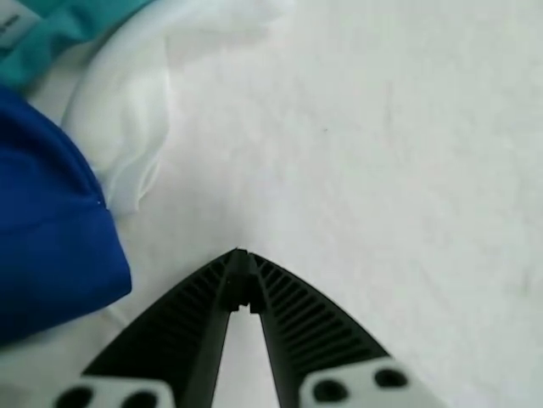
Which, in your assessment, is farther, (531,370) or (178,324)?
(531,370)

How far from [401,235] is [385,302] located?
2.6 cm

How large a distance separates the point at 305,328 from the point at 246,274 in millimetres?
29

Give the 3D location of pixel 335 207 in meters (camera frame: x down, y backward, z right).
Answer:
(0.003, -0.144, 0.027)

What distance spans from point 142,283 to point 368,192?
0.092m

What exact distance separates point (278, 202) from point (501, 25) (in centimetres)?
10.1

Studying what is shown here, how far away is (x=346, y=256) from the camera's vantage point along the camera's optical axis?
14.7 centimetres

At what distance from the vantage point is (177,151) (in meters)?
0.142

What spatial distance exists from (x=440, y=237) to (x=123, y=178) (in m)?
0.116

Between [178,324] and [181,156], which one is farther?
[181,156]

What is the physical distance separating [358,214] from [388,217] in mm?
11

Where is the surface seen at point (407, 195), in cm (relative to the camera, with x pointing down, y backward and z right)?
(-0.2, -14.4, 5.4)

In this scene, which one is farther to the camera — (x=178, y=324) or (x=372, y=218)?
(x=372, y=218)

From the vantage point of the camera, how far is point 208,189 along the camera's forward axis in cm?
14.4

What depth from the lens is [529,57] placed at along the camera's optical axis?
14.0 centimetres

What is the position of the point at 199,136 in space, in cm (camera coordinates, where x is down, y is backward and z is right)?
(-2.3, -14.1, -2.3)

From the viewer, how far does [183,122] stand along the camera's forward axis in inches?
5.54

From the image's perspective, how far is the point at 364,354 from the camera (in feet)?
0.282

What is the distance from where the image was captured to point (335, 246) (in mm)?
146

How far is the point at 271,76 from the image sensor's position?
0.138 m

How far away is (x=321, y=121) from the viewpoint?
14.0 cm
